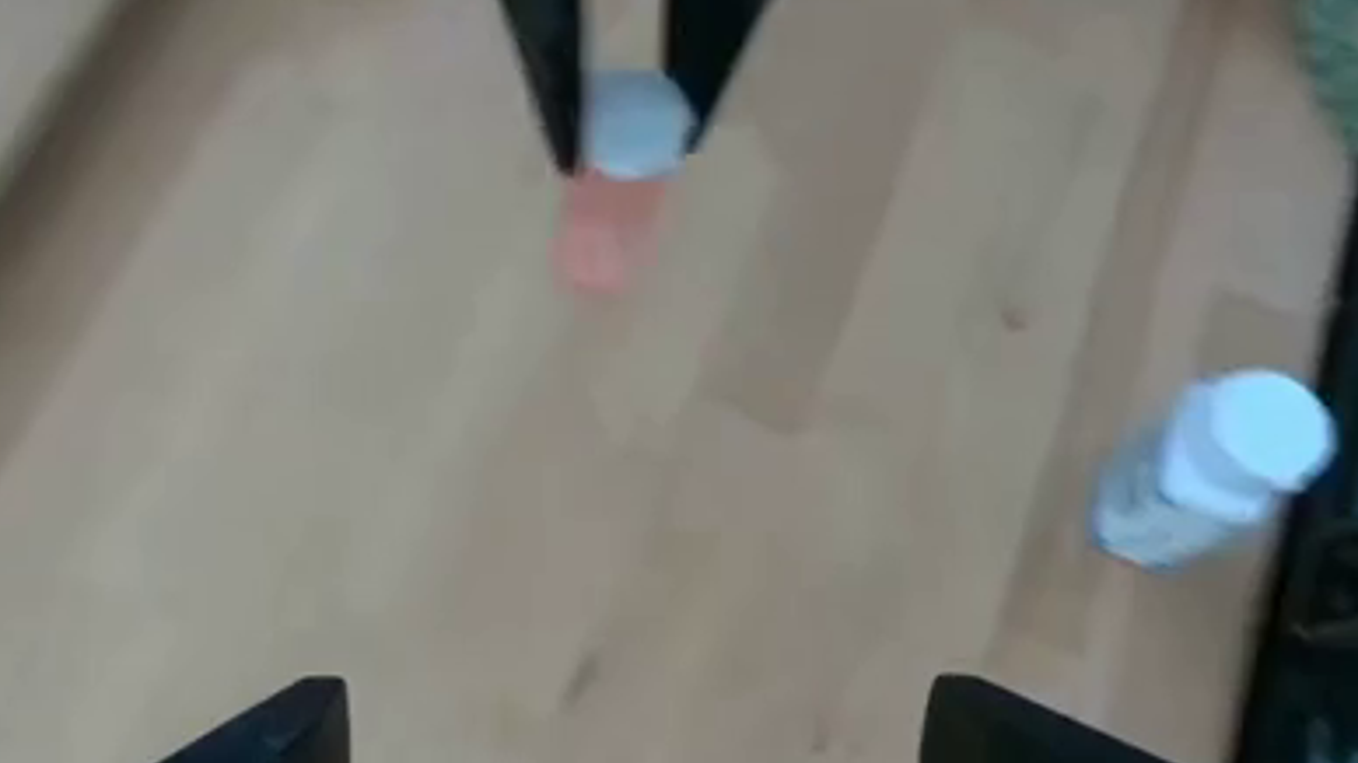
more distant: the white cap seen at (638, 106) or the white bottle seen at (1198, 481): the white bottle
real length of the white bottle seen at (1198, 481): 9 cm
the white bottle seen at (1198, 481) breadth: 5 cm
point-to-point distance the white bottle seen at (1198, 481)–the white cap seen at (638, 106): 26 cm
